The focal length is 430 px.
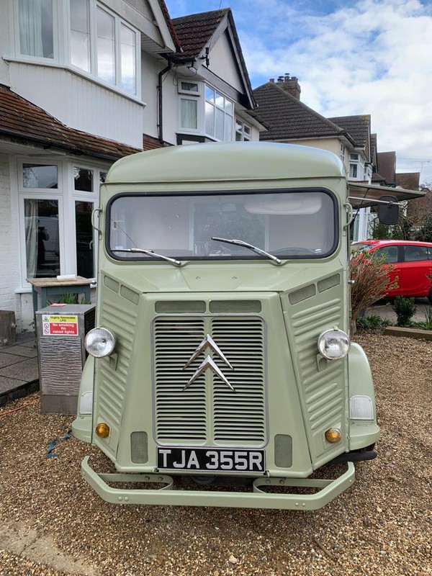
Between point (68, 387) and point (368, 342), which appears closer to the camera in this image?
point (68, 387)

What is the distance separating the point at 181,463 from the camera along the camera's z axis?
2609mm

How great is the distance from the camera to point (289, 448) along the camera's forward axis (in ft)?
8.43

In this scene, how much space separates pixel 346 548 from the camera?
2.74 meters

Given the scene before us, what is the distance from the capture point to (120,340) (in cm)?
278

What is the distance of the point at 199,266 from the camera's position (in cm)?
296

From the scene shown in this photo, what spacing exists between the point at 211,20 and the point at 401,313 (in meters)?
11.0

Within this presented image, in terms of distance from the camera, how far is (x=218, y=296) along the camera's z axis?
2.54 metres

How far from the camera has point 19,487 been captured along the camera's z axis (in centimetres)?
339

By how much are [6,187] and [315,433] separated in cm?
681

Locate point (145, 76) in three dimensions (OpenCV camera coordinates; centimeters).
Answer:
(-183, -550, 1125)

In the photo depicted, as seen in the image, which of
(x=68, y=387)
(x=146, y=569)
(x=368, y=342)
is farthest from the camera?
(x=368, y=342)

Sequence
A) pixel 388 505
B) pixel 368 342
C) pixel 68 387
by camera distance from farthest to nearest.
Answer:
pixel 368 342
pixel 68 387
pixel 388 505

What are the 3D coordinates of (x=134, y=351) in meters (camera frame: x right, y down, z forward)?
(-0.49, 0.38, 2.62)

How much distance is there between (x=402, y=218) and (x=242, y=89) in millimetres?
9033

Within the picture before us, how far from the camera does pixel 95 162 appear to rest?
27.4 feet

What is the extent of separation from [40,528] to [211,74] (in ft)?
42.3

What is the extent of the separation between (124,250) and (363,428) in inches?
81.5

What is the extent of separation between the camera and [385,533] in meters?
2.87

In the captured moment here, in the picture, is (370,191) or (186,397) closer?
(186,397)

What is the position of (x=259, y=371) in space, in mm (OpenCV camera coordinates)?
(256, 492, 2535)

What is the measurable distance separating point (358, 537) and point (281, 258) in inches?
75.1

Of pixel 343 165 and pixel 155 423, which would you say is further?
pixel 343 165
